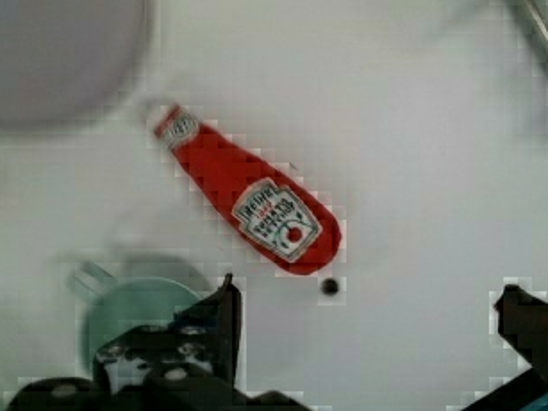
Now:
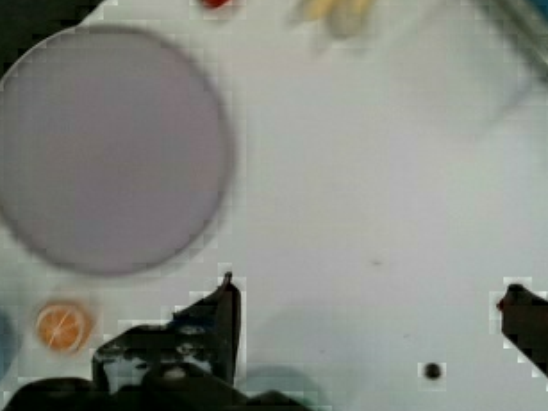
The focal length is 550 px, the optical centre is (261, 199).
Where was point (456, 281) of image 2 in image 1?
out of view
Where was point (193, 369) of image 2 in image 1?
on the gripper
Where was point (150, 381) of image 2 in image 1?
on the gripper
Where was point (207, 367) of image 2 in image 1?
on the gripper
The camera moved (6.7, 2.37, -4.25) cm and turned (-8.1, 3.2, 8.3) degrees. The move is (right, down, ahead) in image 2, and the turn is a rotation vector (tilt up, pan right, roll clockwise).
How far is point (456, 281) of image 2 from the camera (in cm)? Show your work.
In image 1: out of view, so can't triangulate
Estimated depth ≈ 56.4 cm
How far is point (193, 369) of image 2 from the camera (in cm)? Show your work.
In image 1: it moves with the camera, so can't triangulate
Estimated depth ≈ 10.4 cm
